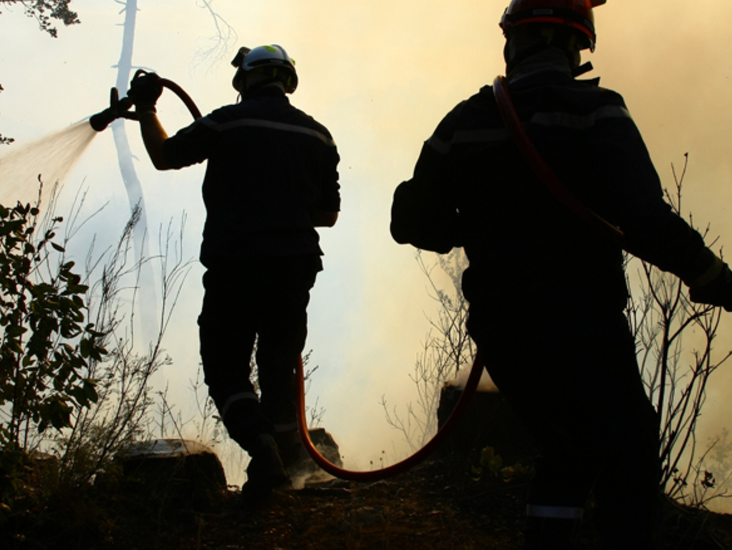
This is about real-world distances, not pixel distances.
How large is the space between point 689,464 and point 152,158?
315 cm

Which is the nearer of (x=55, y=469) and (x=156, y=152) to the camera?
(x=55, y=469)

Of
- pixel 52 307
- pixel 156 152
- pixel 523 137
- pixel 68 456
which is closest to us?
pixel 523 137

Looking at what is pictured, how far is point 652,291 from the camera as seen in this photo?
342 cm

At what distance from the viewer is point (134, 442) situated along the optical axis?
383 cm

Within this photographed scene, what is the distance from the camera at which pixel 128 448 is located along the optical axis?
3627 mm

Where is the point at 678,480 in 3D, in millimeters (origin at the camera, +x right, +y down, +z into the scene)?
(1574, 1033, 3488)

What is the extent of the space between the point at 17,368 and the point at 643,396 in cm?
231

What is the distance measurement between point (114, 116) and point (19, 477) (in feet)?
7.02

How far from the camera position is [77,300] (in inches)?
109

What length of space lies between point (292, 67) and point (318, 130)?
1.38 feet

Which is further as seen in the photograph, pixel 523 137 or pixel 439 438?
pixel 439 438

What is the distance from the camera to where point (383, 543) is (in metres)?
3.14

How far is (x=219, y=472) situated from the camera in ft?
12.5

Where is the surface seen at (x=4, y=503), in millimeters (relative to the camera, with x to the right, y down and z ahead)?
(-1374, 871, 2801)

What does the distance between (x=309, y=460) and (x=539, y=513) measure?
93.1 inches

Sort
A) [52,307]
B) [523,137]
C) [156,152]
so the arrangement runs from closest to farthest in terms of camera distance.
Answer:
[523,137] < [52,307] < [156,152]

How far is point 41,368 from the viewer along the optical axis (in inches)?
110

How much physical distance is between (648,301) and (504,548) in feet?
4.94

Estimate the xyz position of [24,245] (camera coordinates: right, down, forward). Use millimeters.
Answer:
(-1340, -118, 2867)

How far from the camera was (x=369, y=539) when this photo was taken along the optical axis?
3169 millimetres

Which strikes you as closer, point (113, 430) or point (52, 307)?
point (52, 307)

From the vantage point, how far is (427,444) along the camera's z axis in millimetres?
2919
